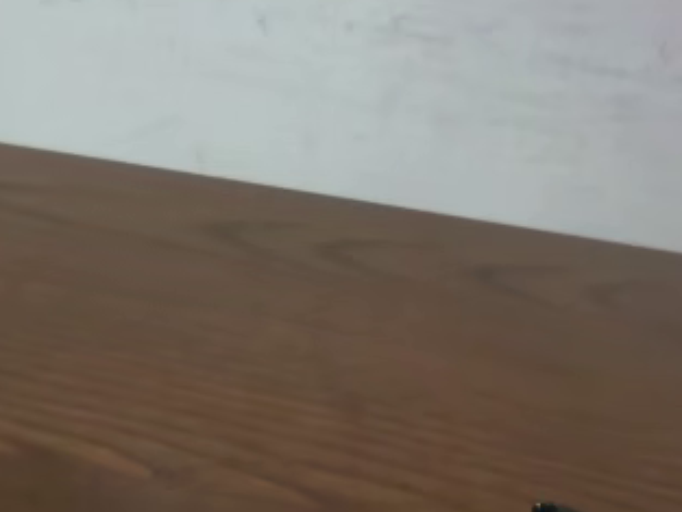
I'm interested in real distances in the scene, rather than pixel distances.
From the spot at (314, 460) to the spot at (524, 428) it is 127 mm.
The z-distance from the camera to the spot at (166, 264) is 466 mm.
Measured in 3D, the distance from the spot at (484, 131) to the spot at (445, 3) is 108 mm.
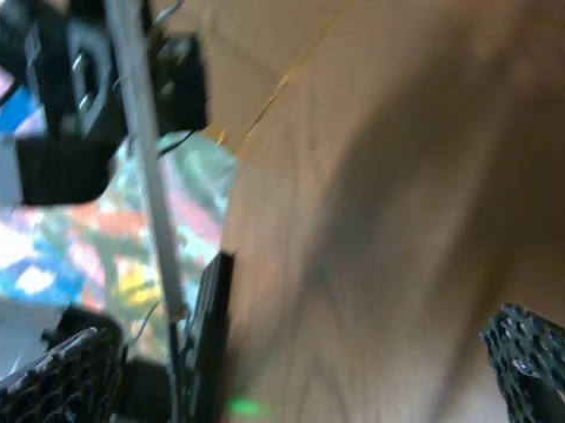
From the spot at (334, 32) to the spot at (239, 67) it is 203 mm.
The z-distance from the camera to the spot at (334, 32) is 609 mm.
Measured in 3D, the distance from the spot at (421, 119) to the spot at (263, 18) is 474 mm.
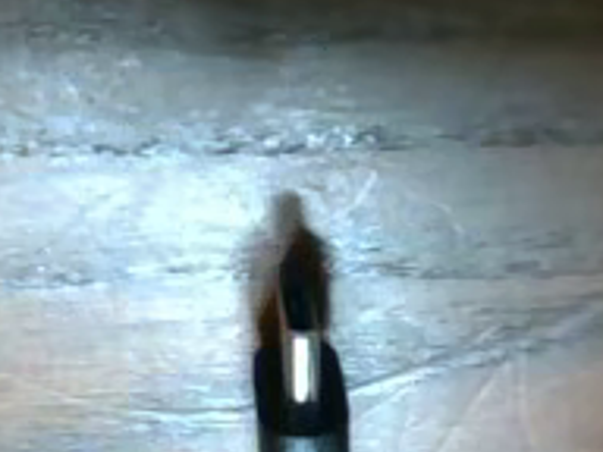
From the spot at (387, 356) to the spot at (409, 177) it is 18 mm.
The z-distance from the camera to the spot at (224, 437) is 89 mm.
Measured in 3D, the distance from the spot at (224, 437) to the spot at (76, 337) is 18 mm.
